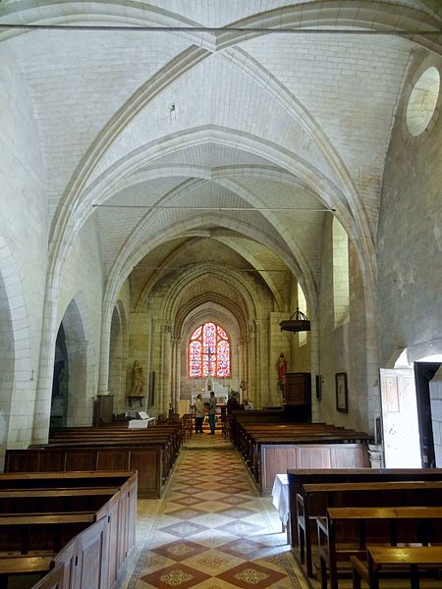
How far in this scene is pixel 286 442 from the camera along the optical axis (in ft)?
25.7

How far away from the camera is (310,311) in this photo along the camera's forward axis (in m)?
13.9

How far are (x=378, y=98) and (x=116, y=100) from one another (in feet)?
15.4

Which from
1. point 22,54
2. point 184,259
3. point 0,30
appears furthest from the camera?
point 184,259

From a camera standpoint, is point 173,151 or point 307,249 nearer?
point 173,151

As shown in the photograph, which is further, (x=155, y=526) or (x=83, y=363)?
(x=83, y=363)

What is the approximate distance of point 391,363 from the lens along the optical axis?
7945 mm

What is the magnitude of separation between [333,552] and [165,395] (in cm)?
1742

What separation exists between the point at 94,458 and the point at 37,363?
244 centimetres

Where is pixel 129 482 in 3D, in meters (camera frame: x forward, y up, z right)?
(4.71, -1.97, -0.96)

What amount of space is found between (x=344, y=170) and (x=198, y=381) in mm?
24513

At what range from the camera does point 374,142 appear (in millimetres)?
8562

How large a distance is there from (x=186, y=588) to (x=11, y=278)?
5618mm

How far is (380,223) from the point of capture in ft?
29.4

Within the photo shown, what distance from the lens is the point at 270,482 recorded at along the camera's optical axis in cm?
752

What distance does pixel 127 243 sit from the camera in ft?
45.3

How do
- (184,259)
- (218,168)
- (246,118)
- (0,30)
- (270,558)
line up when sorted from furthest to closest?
(184,259) > (218,168) > (246,118) > (0,30) > (270,558)

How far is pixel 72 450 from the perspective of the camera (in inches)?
291

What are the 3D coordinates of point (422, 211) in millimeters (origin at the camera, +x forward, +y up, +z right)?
(6922, 1276, 3104)

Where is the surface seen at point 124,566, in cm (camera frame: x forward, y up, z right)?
(427, -259, -92)

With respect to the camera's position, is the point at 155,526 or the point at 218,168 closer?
the point at 155,526

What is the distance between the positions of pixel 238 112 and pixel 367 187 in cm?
302

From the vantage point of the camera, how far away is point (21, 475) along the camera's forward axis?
4.93 m
